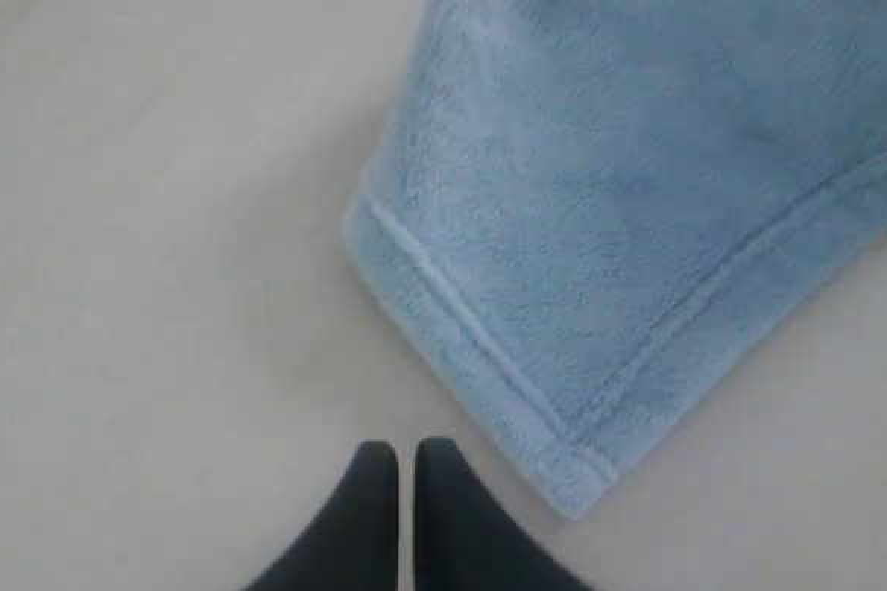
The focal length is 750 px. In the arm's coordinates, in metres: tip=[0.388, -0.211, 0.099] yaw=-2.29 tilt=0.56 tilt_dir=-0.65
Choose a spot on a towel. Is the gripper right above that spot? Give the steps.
Towel: at (611, 186)
Where the gripper would land: (424, 508)
Gap right in the image ≈ 0.060 m
Gap up in the image ≈ 0.102 m
Image right, in the arm's axes = (cos(yaw), sin(yaw)) = (cos(-2.29), sin(-2.29)) = (-0.659, -0.752)
Image up, in the arm's axes = (-sin(yaw), cos(yaw)) = (0.752, -0.659)
Move = gap right × image right + gap up × image up = 0.060 × (-0.659, -0.752) + 0.102 × (0.752, -0.659) = (0.037, -0.112) m
Goal = tip + move = (0.388, -0.211) + (0.037, -0.112) = (0.425, -0.323) m
Distance to move = √(0.037² + (-0.112)²) = 0.118 m
Lined up (within 0.02 m)? 0.118 ≥ 0.02, so no
